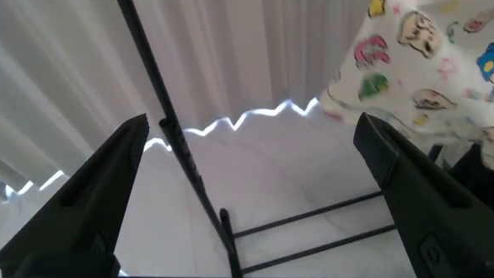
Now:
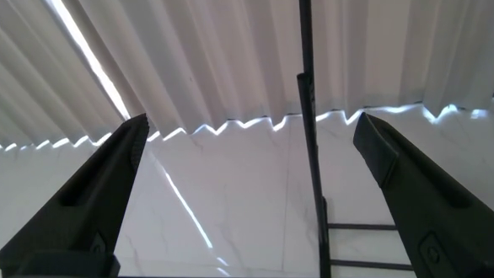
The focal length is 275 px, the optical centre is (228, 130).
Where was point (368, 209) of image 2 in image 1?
[264, 209]
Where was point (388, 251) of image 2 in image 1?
[288, 244]
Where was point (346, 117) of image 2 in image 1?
[232, 123]
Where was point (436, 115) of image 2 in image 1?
[304, 109]
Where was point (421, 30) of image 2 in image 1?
[277, 39]
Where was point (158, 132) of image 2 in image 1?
[30, 183]
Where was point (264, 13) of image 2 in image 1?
[127, 36]
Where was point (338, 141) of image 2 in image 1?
[229, 149]
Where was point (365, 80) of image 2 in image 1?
[241, 87]
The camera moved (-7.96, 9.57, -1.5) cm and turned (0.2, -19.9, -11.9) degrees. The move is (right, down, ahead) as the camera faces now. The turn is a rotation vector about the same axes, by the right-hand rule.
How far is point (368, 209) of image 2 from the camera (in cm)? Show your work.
Same point in image 1: (264, 209)
Lens distortion: small
Without the rotation = (264, 209) rotated by (-0.2, 19.9, 11.9) degrees = (349, 235)
Shift in y = 235 - 209 = 26 px
Pixels from centre = 235 - 130 = 105 px
Depth = (focal length * move down - pixels from centre * move ahead) / shift = (275 * 9.57 - 105 * (-1.5)) / 26 = (2631.75 - (-157.5)) / 26 = 2789.25 / 26 = 107.3 cm
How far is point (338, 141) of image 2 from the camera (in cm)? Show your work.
Same point in image 1: (229, 149)
Lens distortion: small
Without the rotation = (229, 149) rotated by (-0.2, 19.9, 11.9) degrees = (323, 161)
Shift in y = 161 - 141 = 20 px
Pixels from centre = 161 - 130 = 31 px
Depth = (focal length * move down - pixels from centre * move ahead) / shift = (275 * 9.57 - 31 * (-1.5)) / 20 = (2631.75 - (-46.5)) / 20 = 2678.25 / 20 = 133.9 cm
